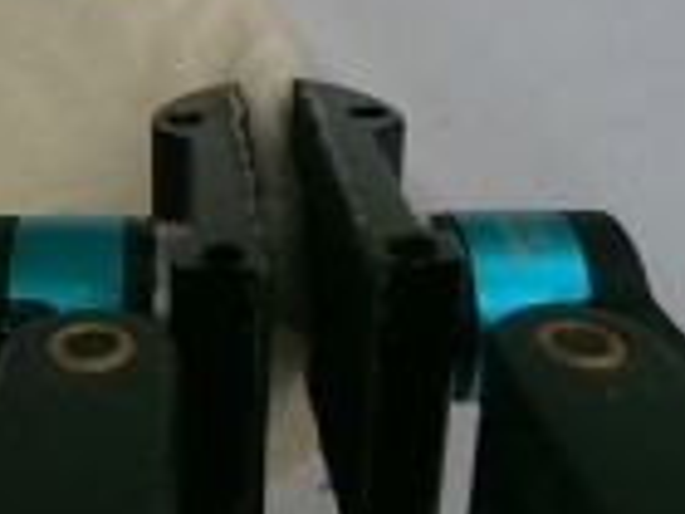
The camera sees the spot at [80, 350] at a depth of 67 millimetres.
The z-distance from the camera to the spot at [349, 134] is 95 millimetres.
The segment joining the spot at [349, 134] and the spot at [80, 350] has a length of 37 millimetres.
The distance from the camera to the spot at [540, 232] is 85 millimetres.
The camera sees the spot at [594, 178] at a depth of 162 millimetres.
